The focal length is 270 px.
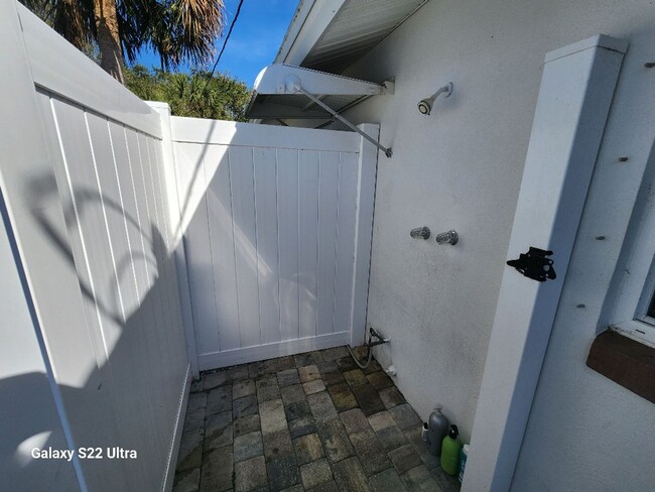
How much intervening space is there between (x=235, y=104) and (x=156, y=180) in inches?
391

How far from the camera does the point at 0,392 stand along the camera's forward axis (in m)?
0.49

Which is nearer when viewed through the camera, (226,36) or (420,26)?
(420,26)

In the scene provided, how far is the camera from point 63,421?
581 millimetres

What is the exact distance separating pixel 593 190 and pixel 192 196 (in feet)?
6.96

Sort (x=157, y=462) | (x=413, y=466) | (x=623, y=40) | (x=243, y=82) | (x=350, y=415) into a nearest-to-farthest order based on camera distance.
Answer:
(x=623, y=40) < (x=157, y=462) < (x=413, y=466) < (x=350, y=415) < (x=243, y=82)

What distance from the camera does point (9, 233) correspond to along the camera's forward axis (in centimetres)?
47

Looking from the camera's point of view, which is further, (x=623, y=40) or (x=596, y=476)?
(x=596, y=476)

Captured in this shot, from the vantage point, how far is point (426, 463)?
5.10ft

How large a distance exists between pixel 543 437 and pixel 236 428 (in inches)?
65.4

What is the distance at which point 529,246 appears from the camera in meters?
0.95

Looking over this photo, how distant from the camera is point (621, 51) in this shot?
77 centimetres

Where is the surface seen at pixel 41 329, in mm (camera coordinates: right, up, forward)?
(-569, -166, 528)

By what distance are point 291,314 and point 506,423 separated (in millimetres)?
1696

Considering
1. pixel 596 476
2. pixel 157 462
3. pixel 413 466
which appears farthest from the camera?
pixel 413 466

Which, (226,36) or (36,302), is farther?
(226,36)

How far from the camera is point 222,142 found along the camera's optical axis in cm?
189

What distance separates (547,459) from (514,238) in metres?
0.89

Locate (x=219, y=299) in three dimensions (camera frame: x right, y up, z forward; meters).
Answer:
(-0.88, -0.44, 2.15)

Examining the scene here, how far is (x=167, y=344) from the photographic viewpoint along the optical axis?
1.53 metres

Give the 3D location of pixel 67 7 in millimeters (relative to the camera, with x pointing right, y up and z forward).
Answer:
(-3248, 2971, 3307)

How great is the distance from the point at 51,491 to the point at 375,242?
2.10 m

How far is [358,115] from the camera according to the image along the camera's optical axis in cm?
249
